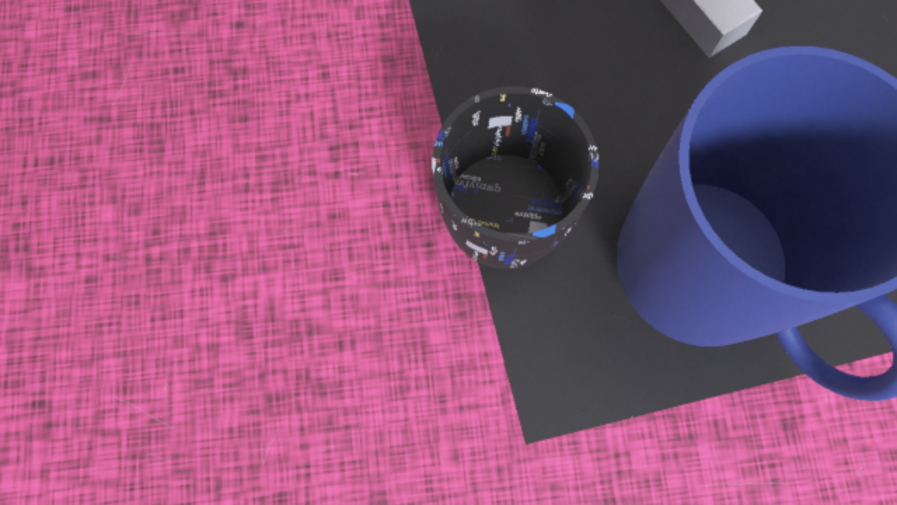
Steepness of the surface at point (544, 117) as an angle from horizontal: 88°
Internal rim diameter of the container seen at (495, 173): 0.066 m
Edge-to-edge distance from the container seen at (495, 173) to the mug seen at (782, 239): 0.020 m
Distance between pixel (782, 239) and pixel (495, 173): 0.148 m
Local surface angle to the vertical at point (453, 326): 90°
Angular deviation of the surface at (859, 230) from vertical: 2°
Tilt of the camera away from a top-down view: 16°
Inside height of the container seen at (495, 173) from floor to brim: 0.060 m
